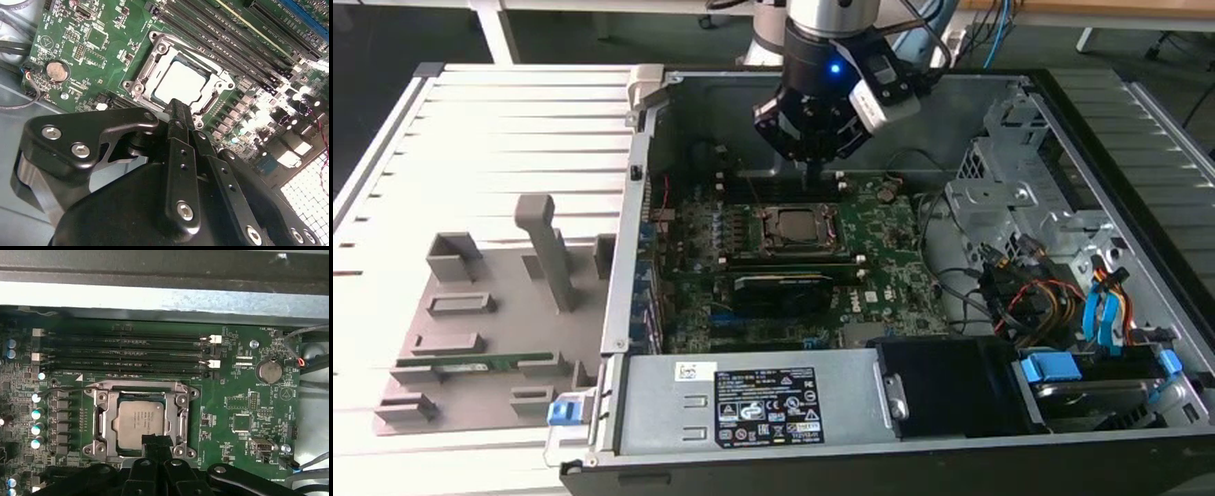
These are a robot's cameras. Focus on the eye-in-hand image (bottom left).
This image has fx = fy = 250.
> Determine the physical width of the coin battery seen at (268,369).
0.024m
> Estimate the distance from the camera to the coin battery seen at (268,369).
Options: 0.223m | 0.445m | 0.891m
0.223m
